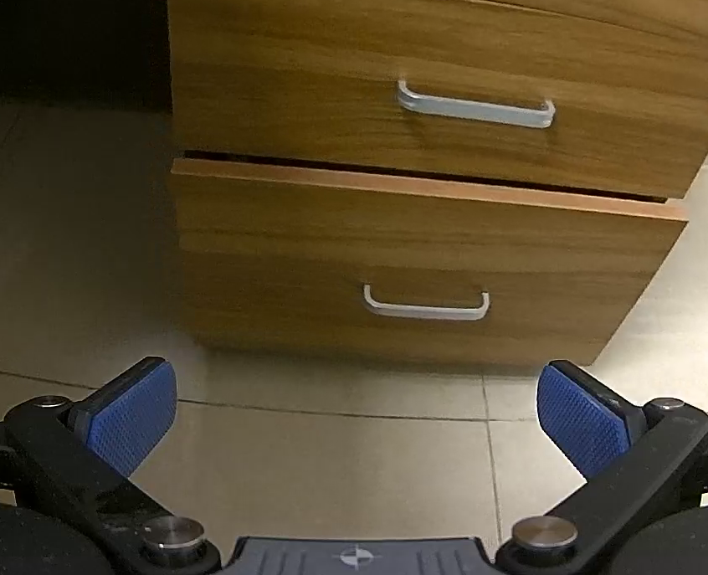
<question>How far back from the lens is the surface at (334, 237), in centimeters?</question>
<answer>44.7 cm.</answer>
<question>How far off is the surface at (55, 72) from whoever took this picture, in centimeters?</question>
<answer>78.2 cm.</answer>
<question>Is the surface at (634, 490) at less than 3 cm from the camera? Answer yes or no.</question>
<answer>No.</answer>
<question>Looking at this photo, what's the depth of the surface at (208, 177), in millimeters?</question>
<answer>403 mm.</answer>
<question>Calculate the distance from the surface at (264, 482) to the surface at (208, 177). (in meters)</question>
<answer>0.283 m.</answer>
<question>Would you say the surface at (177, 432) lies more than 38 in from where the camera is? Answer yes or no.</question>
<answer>No.</answer>
